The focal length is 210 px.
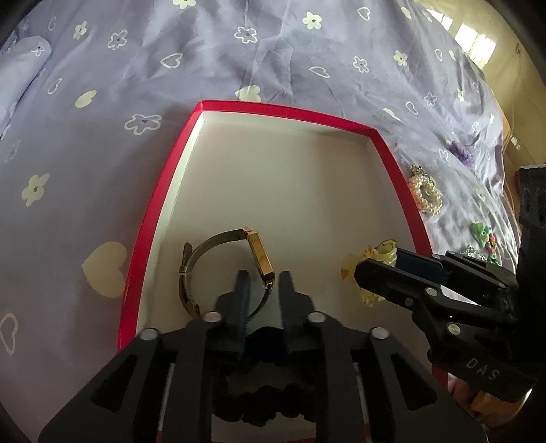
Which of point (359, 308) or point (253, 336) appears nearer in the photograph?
point (253, 336)

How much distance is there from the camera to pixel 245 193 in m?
0.167

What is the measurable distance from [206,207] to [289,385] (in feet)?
0.431

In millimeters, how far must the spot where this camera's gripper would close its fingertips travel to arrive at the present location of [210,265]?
35

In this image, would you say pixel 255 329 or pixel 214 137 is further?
pixel 214 137

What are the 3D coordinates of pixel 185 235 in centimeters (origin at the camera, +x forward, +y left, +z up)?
(14.1, 5.5, -0.8)

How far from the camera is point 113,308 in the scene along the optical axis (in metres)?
0.100

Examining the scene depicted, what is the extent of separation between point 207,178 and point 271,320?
121mm

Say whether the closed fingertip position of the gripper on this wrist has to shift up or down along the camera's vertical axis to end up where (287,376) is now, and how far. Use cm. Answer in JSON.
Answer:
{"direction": "down", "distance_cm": 4.3}

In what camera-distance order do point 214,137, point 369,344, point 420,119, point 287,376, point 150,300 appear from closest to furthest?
1. point 369,344
2. point 287,376
3. point 150,300
4. point 214,137
5. point 420,119

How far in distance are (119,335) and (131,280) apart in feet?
0.105

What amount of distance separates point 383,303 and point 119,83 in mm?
403

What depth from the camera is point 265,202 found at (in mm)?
165

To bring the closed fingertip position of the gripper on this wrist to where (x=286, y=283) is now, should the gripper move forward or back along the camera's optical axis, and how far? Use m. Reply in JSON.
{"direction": "back", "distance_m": 0.026}

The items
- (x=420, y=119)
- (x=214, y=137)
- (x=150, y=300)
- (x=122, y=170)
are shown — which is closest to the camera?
(x=150, y=300)

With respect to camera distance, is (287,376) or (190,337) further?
(287,376)

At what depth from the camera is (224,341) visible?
68 millimetres

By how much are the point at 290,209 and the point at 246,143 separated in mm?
82

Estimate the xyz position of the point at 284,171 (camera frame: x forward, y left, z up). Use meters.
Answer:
(0.185, -0.019, 0.047)

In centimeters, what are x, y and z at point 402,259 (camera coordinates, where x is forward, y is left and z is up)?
(11.8, -9.3, -2.3)

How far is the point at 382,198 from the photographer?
0.185 metres

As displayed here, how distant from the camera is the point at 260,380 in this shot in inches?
3.43

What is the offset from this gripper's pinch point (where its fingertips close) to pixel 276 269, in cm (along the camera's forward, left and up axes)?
(0.8, -0.9, 0.5)

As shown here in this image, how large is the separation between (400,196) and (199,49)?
13.46 inches

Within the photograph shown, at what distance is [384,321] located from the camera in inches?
4.90

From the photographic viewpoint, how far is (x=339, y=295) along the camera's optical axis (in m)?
0.134

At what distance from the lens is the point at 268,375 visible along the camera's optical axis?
0.089 m
